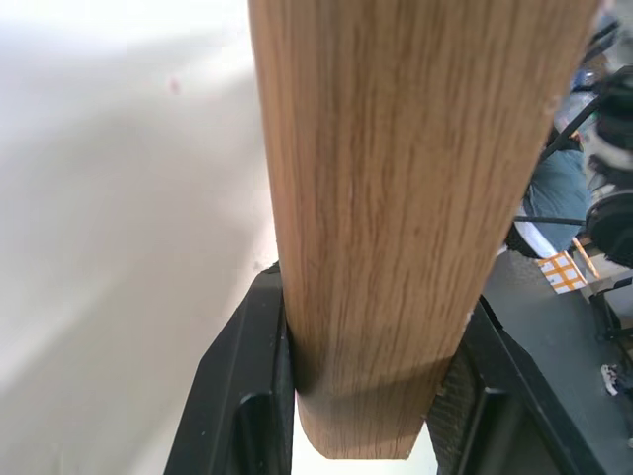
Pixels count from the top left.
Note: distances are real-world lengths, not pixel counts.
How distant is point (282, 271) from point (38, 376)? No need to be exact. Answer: My estimate is 5 in.
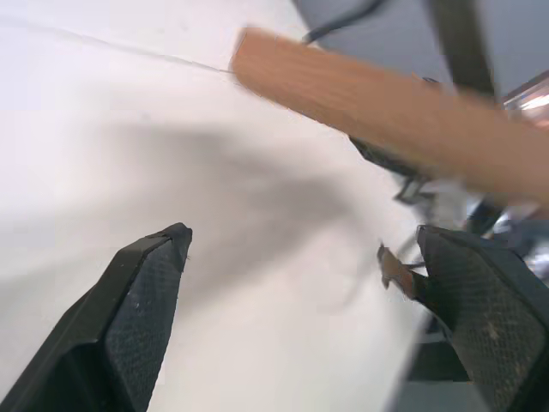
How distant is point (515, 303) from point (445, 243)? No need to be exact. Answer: My estimate is 1 in.
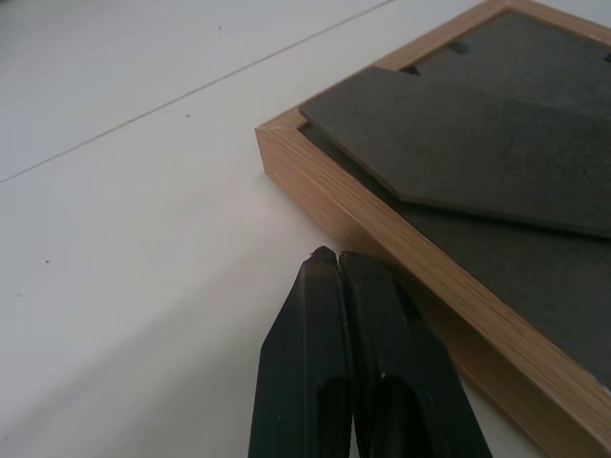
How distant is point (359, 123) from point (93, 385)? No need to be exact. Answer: My estimate is 4 in.
